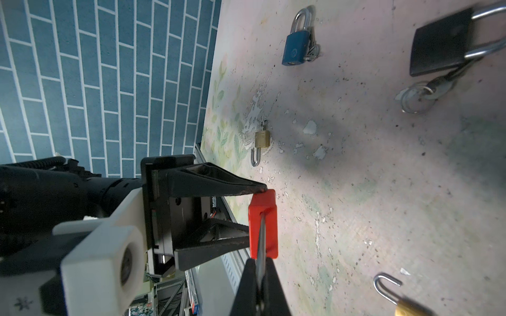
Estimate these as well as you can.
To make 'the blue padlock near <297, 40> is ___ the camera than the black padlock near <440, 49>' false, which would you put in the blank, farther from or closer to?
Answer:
closer to
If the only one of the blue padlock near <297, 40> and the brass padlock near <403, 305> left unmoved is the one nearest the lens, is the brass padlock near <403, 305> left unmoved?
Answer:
yes
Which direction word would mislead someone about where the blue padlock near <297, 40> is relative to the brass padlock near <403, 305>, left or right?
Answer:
right
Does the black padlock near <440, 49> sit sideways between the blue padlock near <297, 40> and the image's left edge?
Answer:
no
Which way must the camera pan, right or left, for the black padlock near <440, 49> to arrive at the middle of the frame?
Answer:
right
